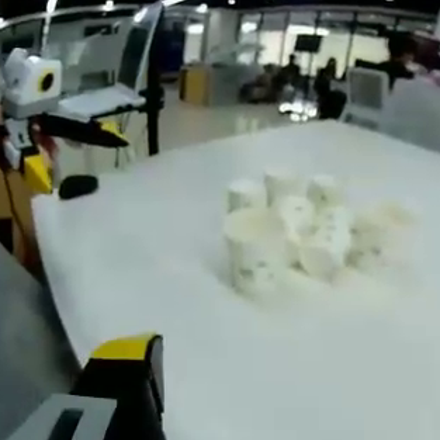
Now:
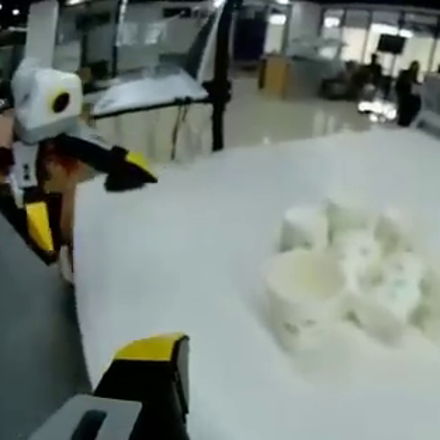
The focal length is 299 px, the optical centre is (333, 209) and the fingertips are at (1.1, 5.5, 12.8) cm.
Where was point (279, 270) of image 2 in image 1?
[231, 220]
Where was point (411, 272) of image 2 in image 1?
[341, 220]
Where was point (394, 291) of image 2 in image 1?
[328, 234]
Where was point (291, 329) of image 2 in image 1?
[246, 273]
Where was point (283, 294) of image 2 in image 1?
[238, 237]
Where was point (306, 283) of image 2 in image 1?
[256, 229]
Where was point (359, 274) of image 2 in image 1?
[298, 227]
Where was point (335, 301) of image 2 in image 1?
[281, 246]
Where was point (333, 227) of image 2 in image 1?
[271, 193]
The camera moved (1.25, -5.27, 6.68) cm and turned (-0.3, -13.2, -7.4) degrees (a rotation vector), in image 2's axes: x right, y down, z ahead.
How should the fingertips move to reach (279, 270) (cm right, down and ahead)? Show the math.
Same point in image 1: (231, 220)
Lens distortion: small
With the camera's turn undone = (231, 220) rotated by (0.3, 13.2, 7.4) degrees = (303, 210)
Shift in y = 210 - 270 = -60 px
Pixels from centre = 210 - 209 = 1 px
Depth = (focal length × move down - pixels from centre × move ahead) / shift = (299 × (-5.27) - 1 × 6.68) / (-60) = (-1575.73 - 6.68) / (-60) = -1582.41 / (-60) = 26.4 cm
Right of the camera ≈ -5.0 cm
Down from the camera ≈ 5.5 cm
From the fingertips = (right, down, depth) - fingertips = (-5.0, 5.5, 26.4) - (1.1, 5.5, 12.8) = (-6.1, 0.0, 13.6) cm
Would the fingertips close on that exact spot? no
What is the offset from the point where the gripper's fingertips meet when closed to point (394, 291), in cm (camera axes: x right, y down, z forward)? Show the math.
Same point in image 1: (328, 234)
Lens distortion: too large to triangulate
Depth ≈ 30.3 cm
Right of the camera ≈ 6.4 cm
Down from the camera ≈ 8.6 cm
From the fingertips = (right, down, depth) - fingertips = (6.4, 8.6, 30.3) - (1.1, 5.5, 12.8) = (5.3, 3.1, 17.5) cm
Would the fingertips close on that exact spot? no
